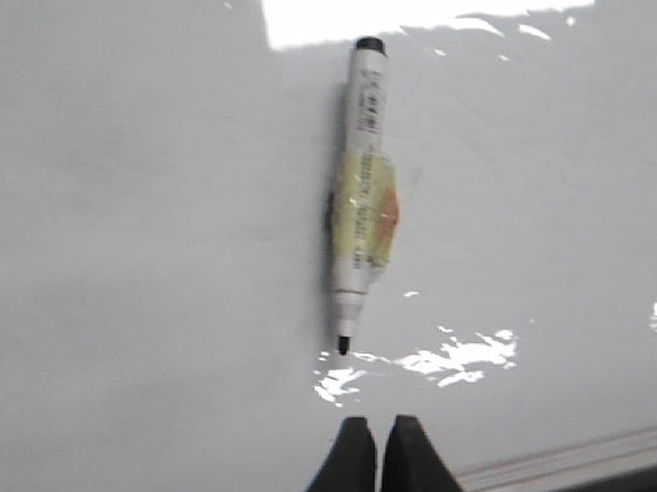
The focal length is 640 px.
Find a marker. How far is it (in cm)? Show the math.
Location: (366, 214)
Endpoints: (364, 303), (368, 37)
Span in the image = √((368 - 364)² + (303 - 37)²) = 266 px
Real span ≈ 10.8 cm
Depth = focal length × real span / span in the image = 640 × 10.8 / 266 = 26.0 cm
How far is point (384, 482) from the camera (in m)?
0.101
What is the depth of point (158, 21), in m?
0.275
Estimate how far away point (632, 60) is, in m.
0.311
